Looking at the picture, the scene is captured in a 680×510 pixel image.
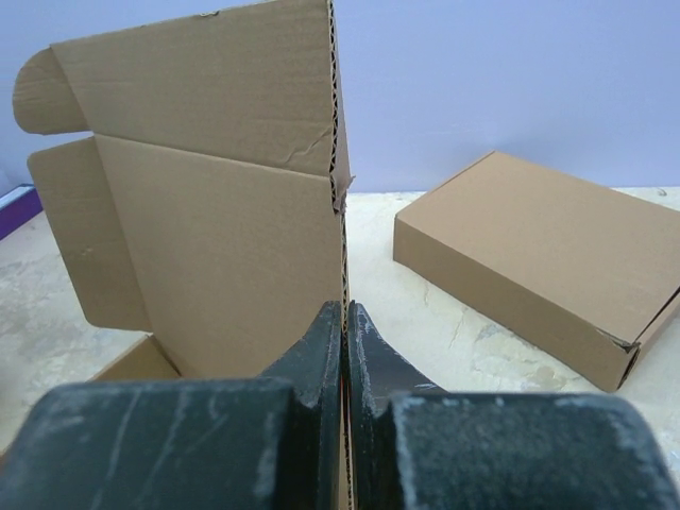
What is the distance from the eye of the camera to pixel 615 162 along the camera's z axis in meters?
0.528

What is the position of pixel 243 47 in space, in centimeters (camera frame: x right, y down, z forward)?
(-3.7, -7.6, 14.8)

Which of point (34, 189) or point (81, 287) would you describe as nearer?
point (81, 287)

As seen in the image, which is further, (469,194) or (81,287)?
(469,194)

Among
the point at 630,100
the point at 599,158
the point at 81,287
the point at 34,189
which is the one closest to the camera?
the point at 81,287

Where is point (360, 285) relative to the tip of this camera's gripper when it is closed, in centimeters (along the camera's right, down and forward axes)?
(1.5, 1.0, 33.4)

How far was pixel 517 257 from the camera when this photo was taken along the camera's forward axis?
0.391m

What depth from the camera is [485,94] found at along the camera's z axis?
50.3 cm

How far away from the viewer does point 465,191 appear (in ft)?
1.577

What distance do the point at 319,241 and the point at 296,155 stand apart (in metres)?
0.034

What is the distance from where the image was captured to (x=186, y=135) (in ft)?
0.674

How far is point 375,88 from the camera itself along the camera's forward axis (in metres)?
0.522

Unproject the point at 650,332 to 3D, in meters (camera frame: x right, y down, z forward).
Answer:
(0.228, 0.053, 0.311)

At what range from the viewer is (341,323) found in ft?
0.401

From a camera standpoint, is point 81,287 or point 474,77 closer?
point 81,287

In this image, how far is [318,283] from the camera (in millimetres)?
174

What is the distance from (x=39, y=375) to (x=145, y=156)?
35.1 cm

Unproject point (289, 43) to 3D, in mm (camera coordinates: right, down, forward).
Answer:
(-19, -70, 133)

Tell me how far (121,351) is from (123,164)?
266 millimetres

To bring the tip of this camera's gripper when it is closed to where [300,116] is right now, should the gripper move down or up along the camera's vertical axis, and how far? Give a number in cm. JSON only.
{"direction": "up", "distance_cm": 6.8}

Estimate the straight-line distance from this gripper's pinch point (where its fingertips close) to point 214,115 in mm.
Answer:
104

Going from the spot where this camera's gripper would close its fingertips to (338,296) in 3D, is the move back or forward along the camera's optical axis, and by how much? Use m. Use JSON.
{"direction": "forward", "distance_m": 0.019}

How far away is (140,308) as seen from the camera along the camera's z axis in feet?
1.235

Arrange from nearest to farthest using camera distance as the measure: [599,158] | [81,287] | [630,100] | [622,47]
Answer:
[81,287] → [622,47] → [630,100] → [599,158]

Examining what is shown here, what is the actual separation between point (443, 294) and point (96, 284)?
1.106 ft

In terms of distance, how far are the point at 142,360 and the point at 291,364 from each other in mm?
351

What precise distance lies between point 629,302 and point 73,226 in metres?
0.457
